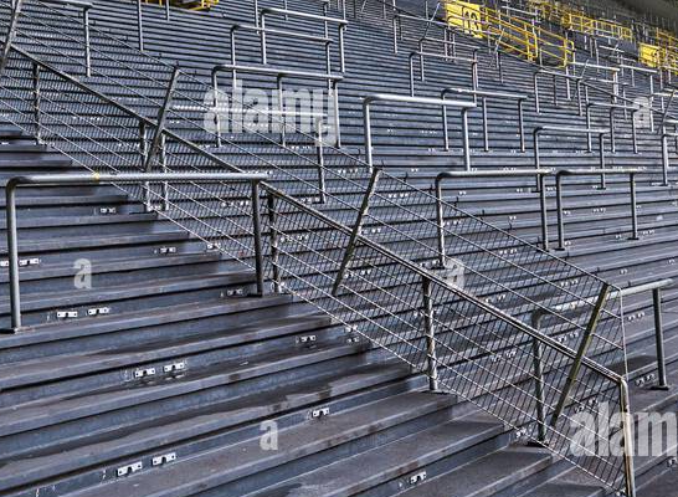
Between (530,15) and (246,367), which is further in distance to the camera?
(530,15)

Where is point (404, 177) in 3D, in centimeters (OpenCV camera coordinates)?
(59, -66, 1071)

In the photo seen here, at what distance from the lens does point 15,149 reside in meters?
9.05

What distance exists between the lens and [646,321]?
1032 centimetres

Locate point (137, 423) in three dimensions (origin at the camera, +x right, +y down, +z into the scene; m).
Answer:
(-1.06, 0.91, 6.12)

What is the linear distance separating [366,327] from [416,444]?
142cm

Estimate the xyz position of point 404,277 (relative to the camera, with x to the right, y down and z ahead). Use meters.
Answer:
(0.49, 0.22, 8.89)

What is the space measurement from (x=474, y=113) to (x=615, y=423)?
29.7ft

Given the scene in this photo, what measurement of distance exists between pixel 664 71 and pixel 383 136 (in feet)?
61.3

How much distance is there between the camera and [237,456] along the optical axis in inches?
238

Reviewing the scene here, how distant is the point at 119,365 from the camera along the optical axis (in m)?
6.45

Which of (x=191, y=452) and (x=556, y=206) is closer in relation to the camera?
(x=191, y=452)

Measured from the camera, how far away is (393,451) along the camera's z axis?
668 centimetres

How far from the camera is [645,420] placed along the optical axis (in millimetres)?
8005

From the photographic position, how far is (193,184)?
8.99 m

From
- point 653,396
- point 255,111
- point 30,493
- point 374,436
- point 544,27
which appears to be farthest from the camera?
point 544,27

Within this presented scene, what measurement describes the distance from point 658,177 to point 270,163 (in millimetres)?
8613

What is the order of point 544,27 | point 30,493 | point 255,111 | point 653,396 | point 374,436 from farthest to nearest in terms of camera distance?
point 544,27 > point 255,111 > point 653,396 > point 374,436 > point 30,493

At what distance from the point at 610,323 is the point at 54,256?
4.54 m

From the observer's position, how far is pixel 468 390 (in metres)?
7.81

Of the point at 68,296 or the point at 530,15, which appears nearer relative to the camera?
the point at 68,296

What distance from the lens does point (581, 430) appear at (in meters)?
7.42

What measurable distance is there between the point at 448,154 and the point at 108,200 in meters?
6.16
